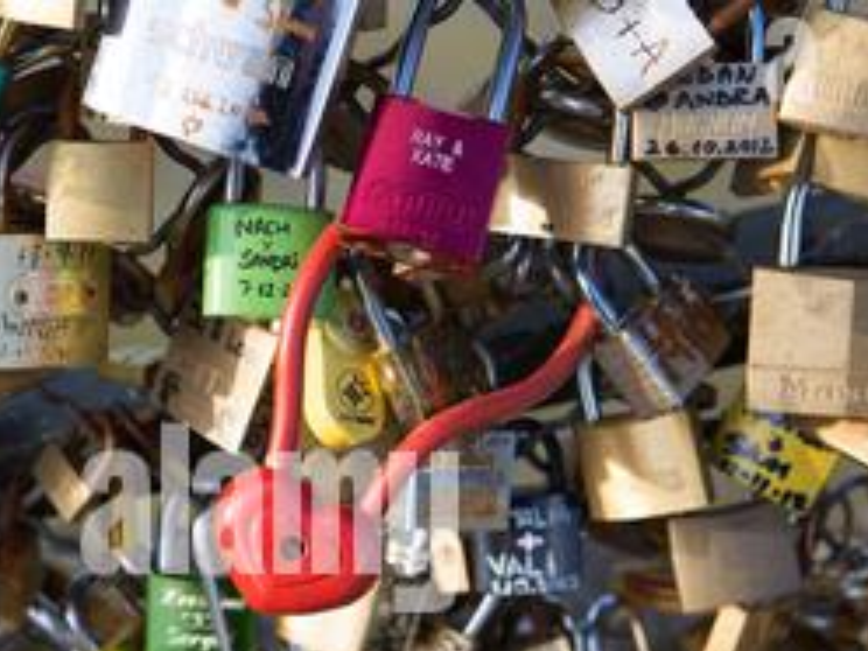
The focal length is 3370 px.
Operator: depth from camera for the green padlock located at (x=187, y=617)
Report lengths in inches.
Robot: ~41.2 inches
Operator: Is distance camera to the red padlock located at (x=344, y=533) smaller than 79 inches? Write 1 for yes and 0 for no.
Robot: 1
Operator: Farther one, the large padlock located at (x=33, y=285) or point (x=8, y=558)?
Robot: point (x=8, y=558)
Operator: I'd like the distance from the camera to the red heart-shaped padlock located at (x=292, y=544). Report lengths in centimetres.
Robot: ~86.3 centimetres
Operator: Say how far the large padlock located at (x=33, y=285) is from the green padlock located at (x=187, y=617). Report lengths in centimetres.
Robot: ~15.8 centimetres
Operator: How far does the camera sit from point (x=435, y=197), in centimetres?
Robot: ~87.4 centimetres
